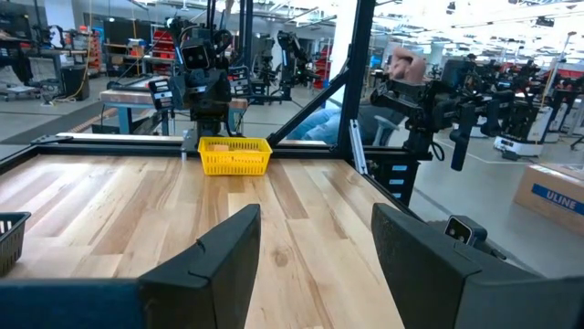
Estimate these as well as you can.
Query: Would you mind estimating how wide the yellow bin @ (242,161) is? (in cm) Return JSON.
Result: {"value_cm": 14.1}
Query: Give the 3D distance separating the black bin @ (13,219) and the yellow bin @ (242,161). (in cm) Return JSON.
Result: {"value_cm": 36.9}
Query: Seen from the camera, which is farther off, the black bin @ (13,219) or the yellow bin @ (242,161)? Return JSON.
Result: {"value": "yellow bin"}
